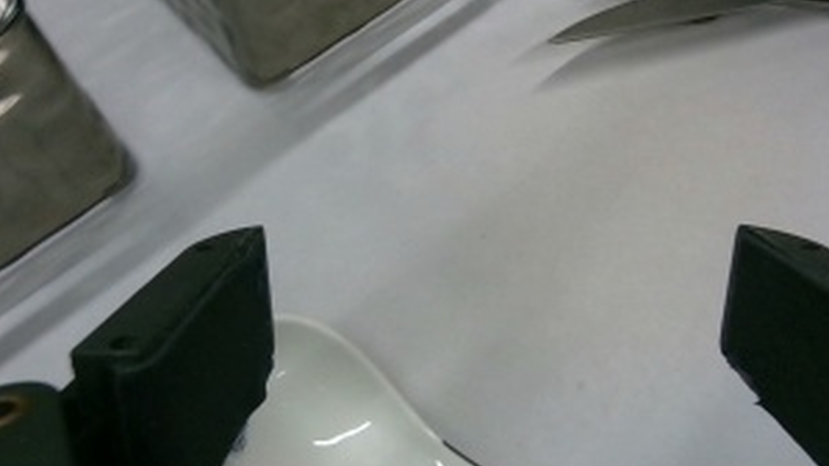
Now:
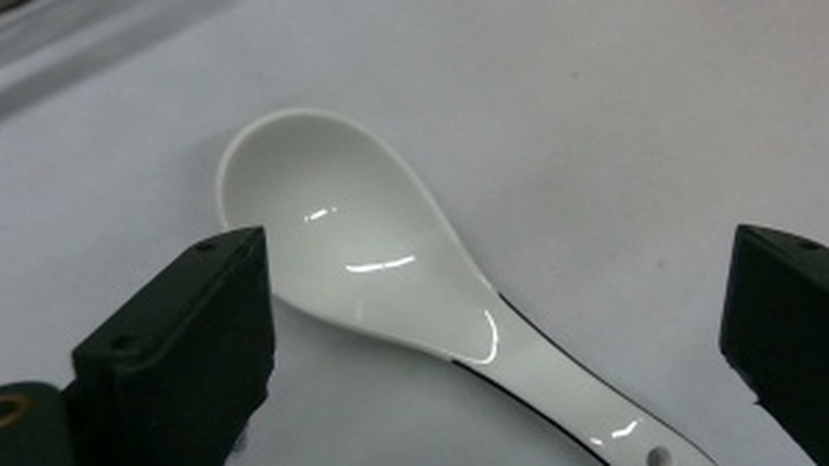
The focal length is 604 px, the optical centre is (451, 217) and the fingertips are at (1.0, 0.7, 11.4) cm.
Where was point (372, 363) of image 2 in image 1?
out of view
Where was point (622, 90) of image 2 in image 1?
[524, 241]
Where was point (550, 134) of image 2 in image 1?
[469, 291]
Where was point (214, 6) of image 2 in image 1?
[177, 229]
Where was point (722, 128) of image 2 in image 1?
[612, 258]
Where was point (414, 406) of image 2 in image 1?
out of view
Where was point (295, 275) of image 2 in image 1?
[270, 454]
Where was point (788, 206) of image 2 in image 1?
[678, 314]
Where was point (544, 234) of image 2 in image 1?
[476, 379]
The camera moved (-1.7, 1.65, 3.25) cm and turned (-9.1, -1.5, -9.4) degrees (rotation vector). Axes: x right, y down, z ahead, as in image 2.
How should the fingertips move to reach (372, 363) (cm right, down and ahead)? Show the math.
In image 1: out of view, so can't triangulate
Depth by eye ~ 14.3 cm
Right of the camera = (x - centre x) * depth / focal length = (372 - 451) * 14.3 / 604 = -1.9 cm
Down from the camera = (y - centre y) * depth / focal length = (363 - 217) * 14.3 / 604 = 3.5 cm
Offset = (right, down, depth) - fingertips = (-1.9, 3.5, 14.3) - (1.0, 0.7, 11.4) = (-2.9, 2.8, 2.9) cm
Would closing now pinch that exact spot? no
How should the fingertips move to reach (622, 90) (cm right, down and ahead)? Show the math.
In image 1: (524, 241)
Lens distortion: small
Without the rotation = (524, 241) rotated by (9.1, 1.5, 9.4) degrees = (543, 158)
Shift in x = 543 - 622 = -79 px
Pixels from centre = 543 - 451 = 92 px
Depth = (focal length * move right - pixels from centre * move ahead) / shift = (604 * (-1.7) - 92 * 3.25) / (-79) = (-1026.8 - 299) / (-79) = -1325.8 / (-79) = 16.8 cm
Right of the camera = (x - centre x) * depth / focal length = (622 - 451) * 16.8 / 604 = 4.8 cm
Down from the camera = (y - centre y) * depth / focal length = (90 - 217) * 16.8 / 604 = -3.5 cm
Offset = (right, down, depth) - fingertips = (4.8, -3.5, 16.8) - (1.0, 0.7, 11.4) = (3.8, -4.2, 5.4) cm
Would closing now pinch that exact spot? no
